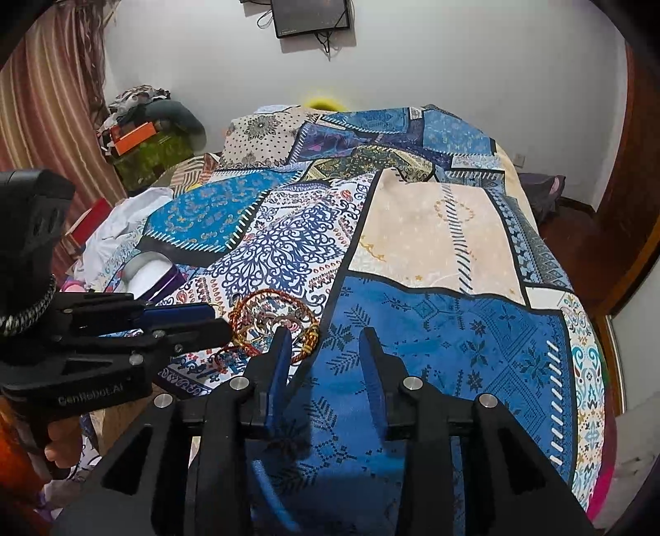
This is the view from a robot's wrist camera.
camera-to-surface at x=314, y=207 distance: 259 millimetres
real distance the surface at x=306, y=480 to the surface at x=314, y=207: 236 millimetres
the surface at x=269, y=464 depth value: 90 millimetres
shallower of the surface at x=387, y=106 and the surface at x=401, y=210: the surface at x=401, y=210
